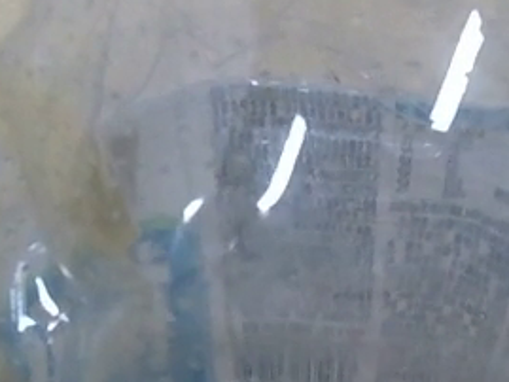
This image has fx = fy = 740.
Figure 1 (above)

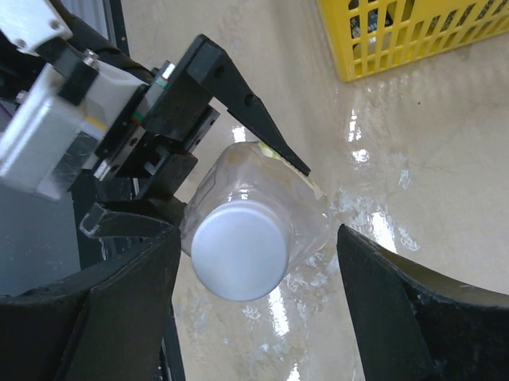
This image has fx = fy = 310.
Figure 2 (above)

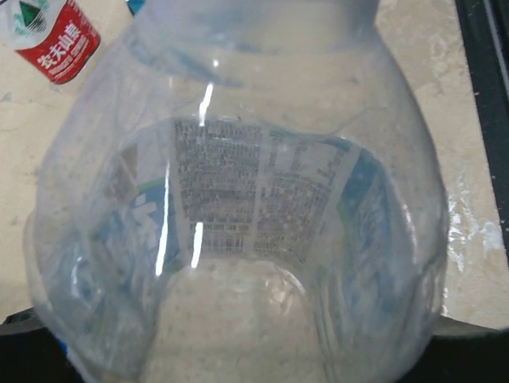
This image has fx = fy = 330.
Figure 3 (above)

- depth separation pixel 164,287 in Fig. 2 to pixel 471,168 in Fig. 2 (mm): 235
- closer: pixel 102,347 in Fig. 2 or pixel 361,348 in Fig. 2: pixel 102,347 in Fig. 2
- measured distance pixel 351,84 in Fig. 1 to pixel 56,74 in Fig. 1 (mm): 112
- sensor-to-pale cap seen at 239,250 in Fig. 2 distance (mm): 124
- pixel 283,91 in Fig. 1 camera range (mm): 285
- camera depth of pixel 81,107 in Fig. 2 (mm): 124
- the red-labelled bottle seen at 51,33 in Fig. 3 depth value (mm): 306
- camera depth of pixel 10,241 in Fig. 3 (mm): 330
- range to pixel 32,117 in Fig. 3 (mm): 398
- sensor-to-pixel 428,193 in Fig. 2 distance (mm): 372
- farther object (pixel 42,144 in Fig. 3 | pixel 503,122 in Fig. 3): pixel 42,144 in Fig. 3
